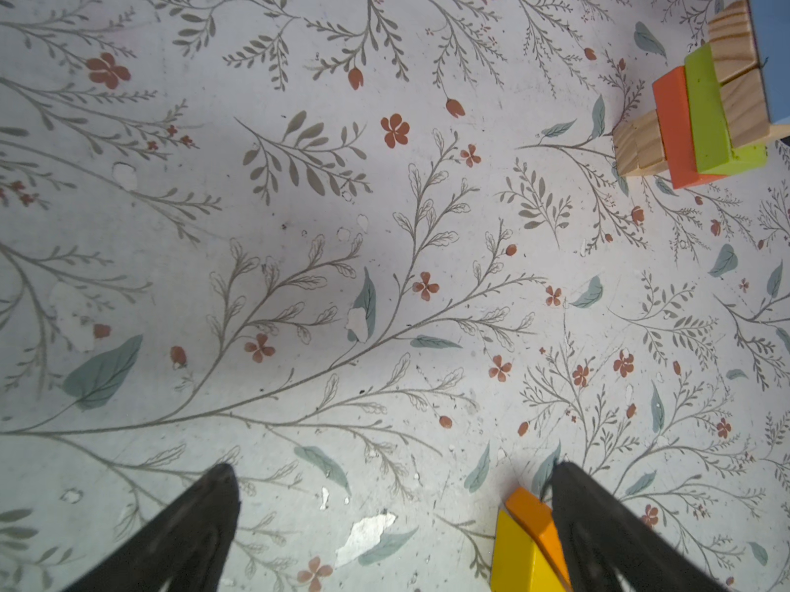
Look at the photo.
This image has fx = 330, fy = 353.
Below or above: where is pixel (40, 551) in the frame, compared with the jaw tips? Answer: below
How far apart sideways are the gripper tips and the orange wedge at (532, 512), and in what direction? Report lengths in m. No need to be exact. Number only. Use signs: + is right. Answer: 0.07
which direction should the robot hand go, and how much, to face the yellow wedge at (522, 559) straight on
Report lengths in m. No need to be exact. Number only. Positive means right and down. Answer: (0.06, 0.10)
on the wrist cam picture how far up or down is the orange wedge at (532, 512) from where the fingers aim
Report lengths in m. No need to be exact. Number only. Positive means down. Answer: 0.09
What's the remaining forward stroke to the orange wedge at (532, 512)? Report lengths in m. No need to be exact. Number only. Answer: 0.04
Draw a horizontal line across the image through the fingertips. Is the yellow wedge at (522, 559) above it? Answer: no
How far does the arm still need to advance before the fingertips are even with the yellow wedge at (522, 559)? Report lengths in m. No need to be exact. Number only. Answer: 0.03
